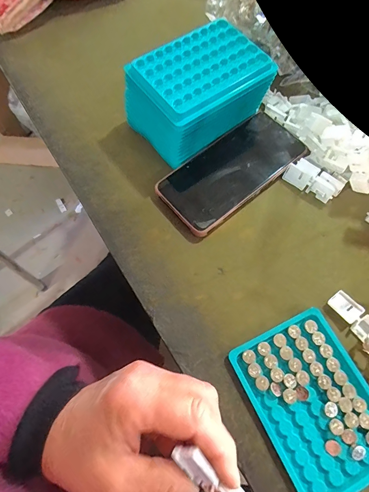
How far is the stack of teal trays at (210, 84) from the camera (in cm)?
34.1
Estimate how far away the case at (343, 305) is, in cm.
29.4
